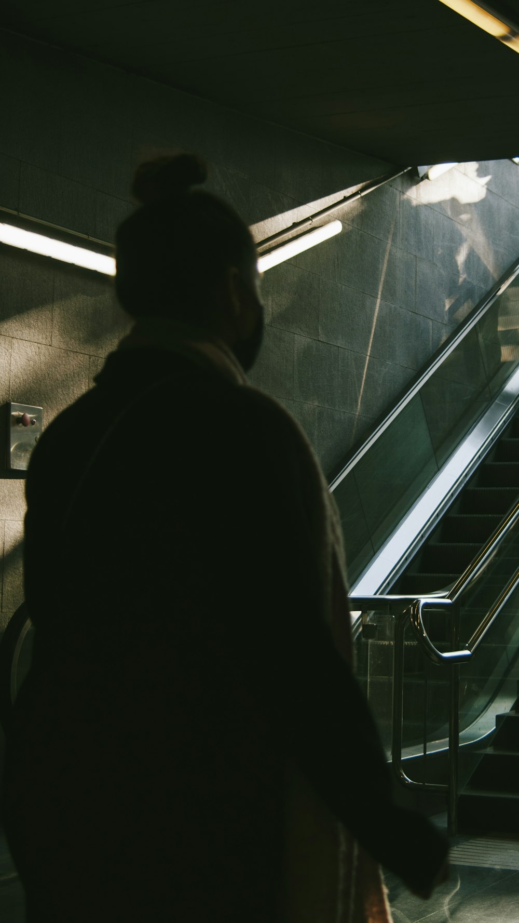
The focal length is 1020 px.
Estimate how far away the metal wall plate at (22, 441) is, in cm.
485.9
